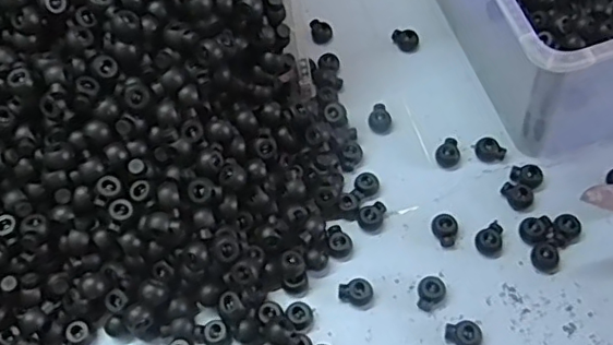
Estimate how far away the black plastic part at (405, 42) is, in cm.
51.3
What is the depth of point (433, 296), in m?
0.396
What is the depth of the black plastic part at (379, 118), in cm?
47.7
